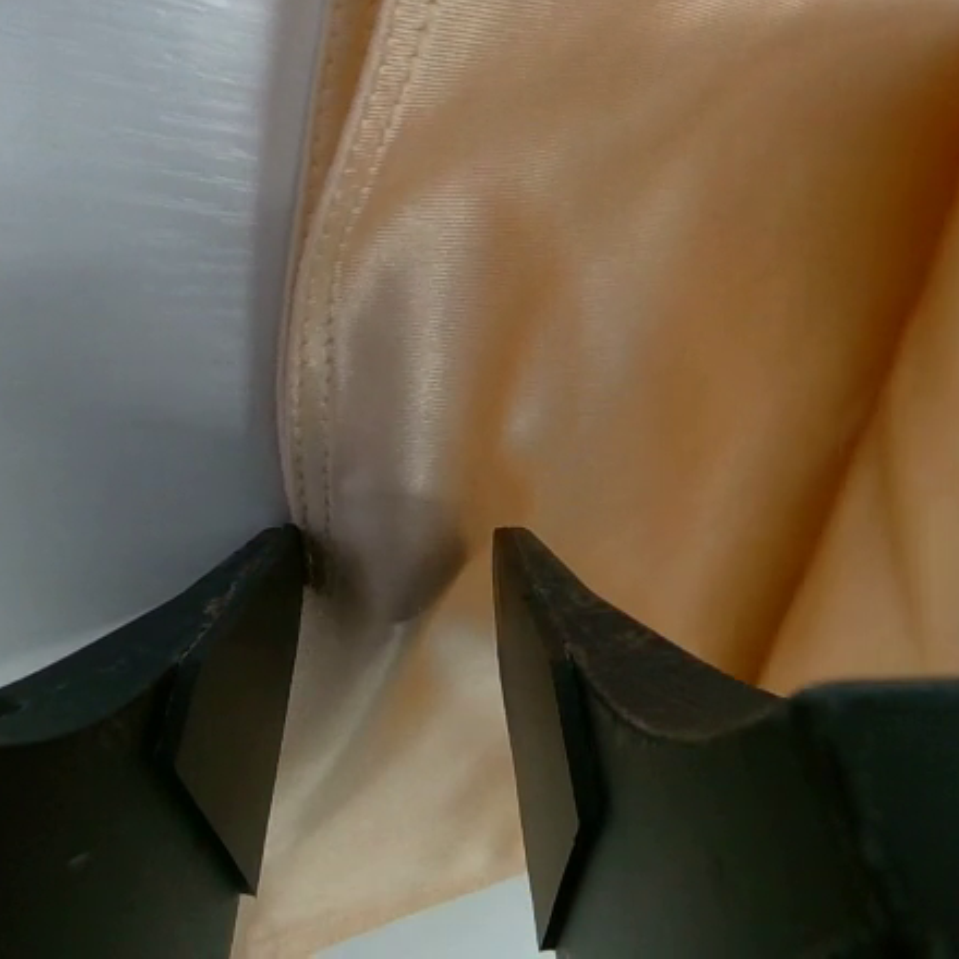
required lateral move for the cloth at column 709, row 216: Right.
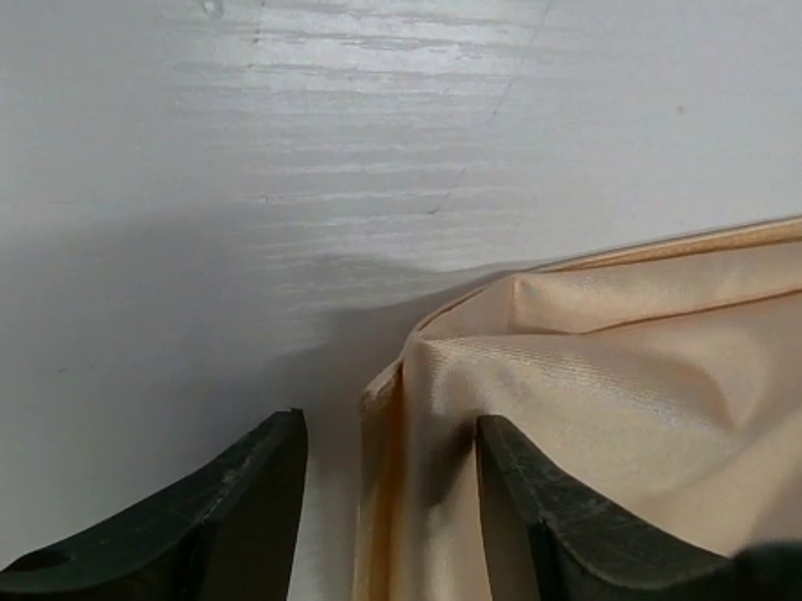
required lateral move for the cloth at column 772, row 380: Right.
